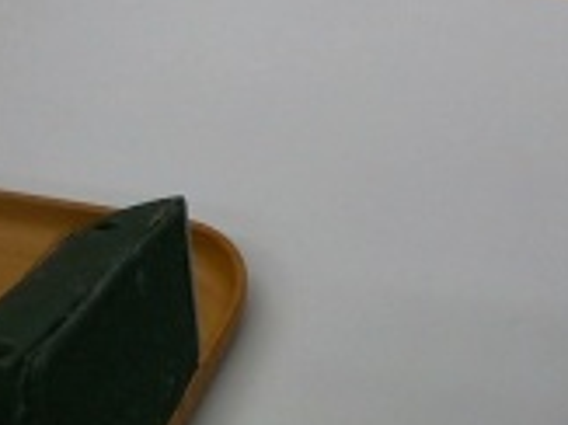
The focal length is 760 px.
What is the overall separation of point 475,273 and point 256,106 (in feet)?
0.439

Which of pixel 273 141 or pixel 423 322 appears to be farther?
pixel 273 141

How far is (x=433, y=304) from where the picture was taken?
23.0 cm

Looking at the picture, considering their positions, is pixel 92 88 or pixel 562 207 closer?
pixel 562 207

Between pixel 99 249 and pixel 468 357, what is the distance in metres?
0.150

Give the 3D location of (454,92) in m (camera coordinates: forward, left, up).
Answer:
(0.317, -0.073, 0.052)

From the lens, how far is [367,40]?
36.0 cm

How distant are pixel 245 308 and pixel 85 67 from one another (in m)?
0.182

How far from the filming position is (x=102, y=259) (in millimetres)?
85

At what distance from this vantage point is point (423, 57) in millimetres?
341

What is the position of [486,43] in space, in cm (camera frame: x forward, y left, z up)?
(34.4, -9.5, 8.0)

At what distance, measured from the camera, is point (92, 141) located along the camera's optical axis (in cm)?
32.6

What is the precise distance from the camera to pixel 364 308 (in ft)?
0.767

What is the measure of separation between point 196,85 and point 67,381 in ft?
0.933

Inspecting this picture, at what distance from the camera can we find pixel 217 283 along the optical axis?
0.806 feet

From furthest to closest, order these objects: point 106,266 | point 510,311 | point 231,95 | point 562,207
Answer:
point 231,95 → point 562,207 → point 510,311 → point 106,266

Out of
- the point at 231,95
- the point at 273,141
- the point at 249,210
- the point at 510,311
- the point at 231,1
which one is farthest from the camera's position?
the point at 231,1

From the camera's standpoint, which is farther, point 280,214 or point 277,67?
point 277,67

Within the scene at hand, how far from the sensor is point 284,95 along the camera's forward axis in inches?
13.09

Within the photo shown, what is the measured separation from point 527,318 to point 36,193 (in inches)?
7.36

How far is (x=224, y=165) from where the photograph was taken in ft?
0.987

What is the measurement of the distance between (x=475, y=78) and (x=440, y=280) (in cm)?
12.3

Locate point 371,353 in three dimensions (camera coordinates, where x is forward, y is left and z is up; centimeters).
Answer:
(22.0, -2.6, -4.1)
